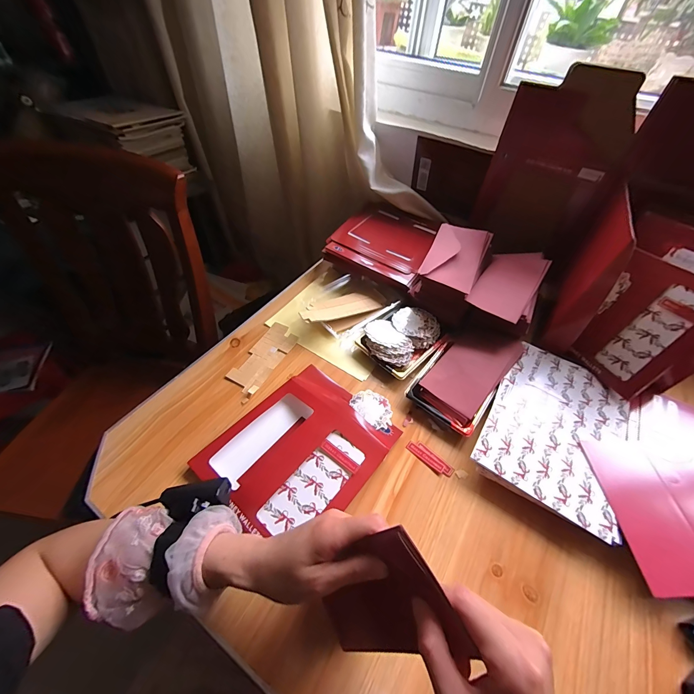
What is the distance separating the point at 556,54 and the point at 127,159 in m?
1.095

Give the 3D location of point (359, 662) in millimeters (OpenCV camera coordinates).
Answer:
(12, 319, 316)

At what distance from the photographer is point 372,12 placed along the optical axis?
0.582 metres

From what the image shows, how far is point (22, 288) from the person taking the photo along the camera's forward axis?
96.0 cm

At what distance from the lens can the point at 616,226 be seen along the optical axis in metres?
0.454

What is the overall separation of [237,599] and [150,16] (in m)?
1.214

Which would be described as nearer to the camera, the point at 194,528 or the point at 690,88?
the point at 194,528

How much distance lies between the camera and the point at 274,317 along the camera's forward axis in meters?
0.621

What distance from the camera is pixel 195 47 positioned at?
32.41 inches

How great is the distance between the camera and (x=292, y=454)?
1.392 ft

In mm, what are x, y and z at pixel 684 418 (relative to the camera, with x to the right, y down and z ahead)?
(521, 111, 483)

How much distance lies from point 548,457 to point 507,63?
2.367ft

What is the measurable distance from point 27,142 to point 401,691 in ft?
3.987

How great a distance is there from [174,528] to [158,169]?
0.671 m

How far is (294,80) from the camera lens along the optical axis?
26.97 inches

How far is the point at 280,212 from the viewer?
1101 millimetres

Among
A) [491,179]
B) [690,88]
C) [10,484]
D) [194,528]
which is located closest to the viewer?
[194,528]

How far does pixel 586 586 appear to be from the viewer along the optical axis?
36.8 cm

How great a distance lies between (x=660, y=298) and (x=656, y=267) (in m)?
0.050

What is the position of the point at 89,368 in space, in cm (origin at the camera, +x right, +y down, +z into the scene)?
(-71.0, 5.9, 86.1)

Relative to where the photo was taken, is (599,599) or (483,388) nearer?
(599,599)

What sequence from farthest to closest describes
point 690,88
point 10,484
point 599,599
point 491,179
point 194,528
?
point 10,484 > point 491,179 > point 690,88 > point 599,599 > point 194,528
